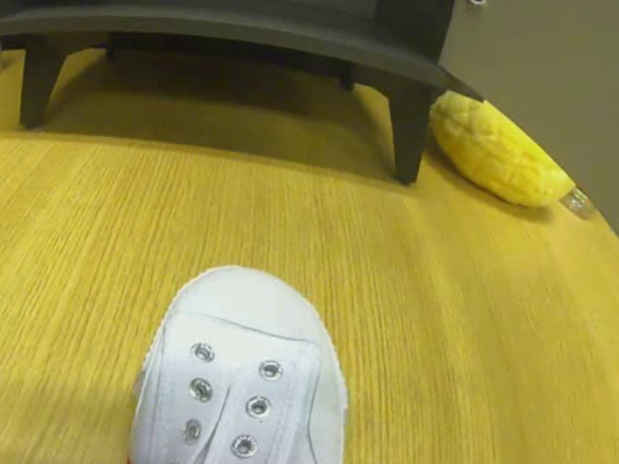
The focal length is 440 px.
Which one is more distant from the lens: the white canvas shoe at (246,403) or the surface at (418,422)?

The surface at (418,422)

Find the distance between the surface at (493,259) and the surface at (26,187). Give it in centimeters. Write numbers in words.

Thirty-two centimetres

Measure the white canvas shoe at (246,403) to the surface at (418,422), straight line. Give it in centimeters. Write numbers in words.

Ten centimetres

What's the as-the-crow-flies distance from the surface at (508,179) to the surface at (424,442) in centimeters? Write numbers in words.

Twenty-eight centimetres

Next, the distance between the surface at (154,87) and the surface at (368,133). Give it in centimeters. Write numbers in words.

Twenty centimetres

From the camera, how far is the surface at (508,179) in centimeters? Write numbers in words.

Thirty-seven centimetres

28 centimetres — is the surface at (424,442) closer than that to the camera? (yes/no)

Yes

